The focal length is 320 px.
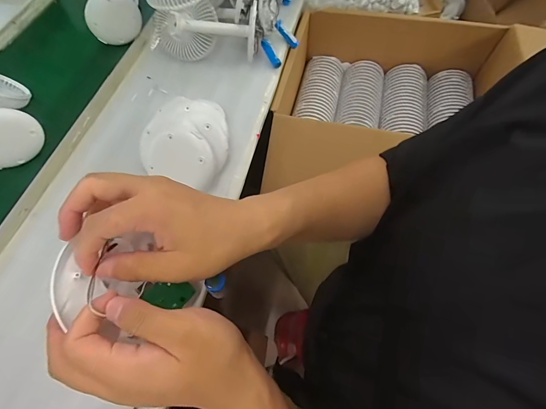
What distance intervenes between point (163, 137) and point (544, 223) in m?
0.439

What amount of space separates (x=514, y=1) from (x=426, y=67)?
0.669 m

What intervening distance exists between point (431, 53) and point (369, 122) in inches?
9.16

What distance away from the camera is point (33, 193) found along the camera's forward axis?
50.3 cm

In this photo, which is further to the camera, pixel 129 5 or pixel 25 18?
pixel 25 18

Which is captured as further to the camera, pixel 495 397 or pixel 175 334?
pixel 175 334

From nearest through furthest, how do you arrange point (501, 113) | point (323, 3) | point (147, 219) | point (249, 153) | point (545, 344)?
point (545, 344), point (147, 219), point (501, 113), point (249, 153), point (323, 3)

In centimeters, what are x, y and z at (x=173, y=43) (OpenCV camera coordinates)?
(-20.5, -33.1, 61.1)

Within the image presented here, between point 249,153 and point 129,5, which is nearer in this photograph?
point 249,153

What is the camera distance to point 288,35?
656 mm

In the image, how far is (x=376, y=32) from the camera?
77.6cm

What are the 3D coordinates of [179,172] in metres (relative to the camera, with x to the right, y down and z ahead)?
(-0.141, -0.050, 0.464)

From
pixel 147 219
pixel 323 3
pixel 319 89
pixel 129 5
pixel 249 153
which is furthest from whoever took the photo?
pixel 319 89

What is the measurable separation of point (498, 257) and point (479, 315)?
3.6 centimetres

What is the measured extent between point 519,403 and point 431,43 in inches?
32.60

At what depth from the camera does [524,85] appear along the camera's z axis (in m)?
0.234

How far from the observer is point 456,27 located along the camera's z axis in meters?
0.719

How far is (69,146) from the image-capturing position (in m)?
0.543

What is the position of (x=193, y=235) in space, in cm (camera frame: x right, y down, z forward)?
(-5.7, 2.1, 22.6)

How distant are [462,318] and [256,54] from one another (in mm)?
580

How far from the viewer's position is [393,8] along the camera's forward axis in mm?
812

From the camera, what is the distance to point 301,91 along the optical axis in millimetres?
831

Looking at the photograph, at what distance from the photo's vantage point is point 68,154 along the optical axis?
0.533 m
